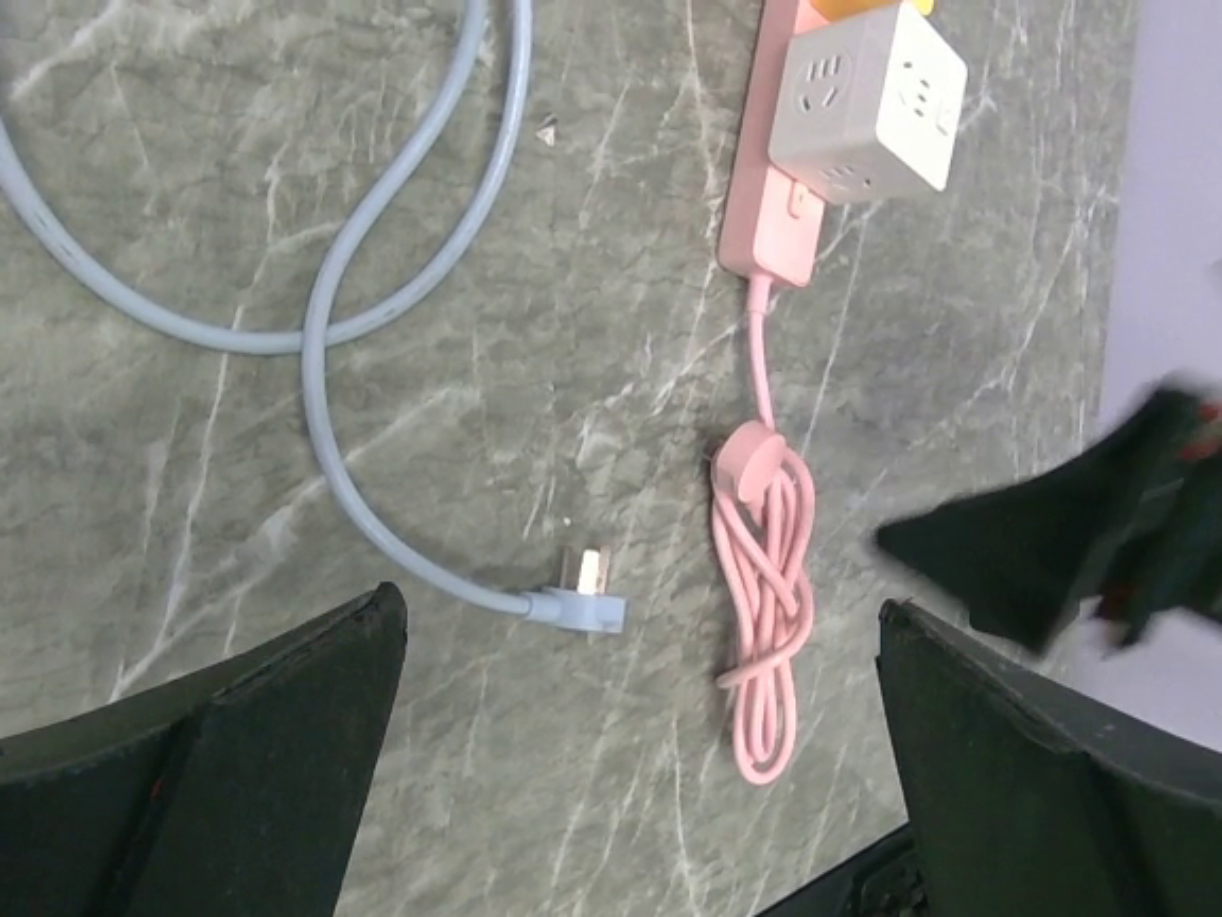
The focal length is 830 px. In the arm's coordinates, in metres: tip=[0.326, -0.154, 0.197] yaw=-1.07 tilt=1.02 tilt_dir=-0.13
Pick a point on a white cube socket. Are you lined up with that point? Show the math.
White cube socket: at (870, 117)
Spot straight below the gripper: (283, 514)
Offset right in the picture: about 0.207 m
Offset up in the picture: about 0.158 m
Picture right, in the arm's axes = (cos(yaw), sin(yaw)) = (cos(-1.07), sin(-1.07)) = (0.480, -0.877)
Picture up, in the arm's axes = (-sin(yaw), cos(yaw)) = (0.877, 0.480)
Move = offset right * picture right + offset up * picture up = 0.207 * (0.480, -0.877) + 0.158 * (0.877, 0.480) = (0.238, -0.106) m
Target = tip + move = (0.326, -0.154) + (0.238, -0.106) = (0.564, -0.260) m
Distance to move = sqrt(0.238^2 + (-0.106)^2) = 0.261 m
Lined up (within 0.02 m)? 0.261 >= 0.02, so no
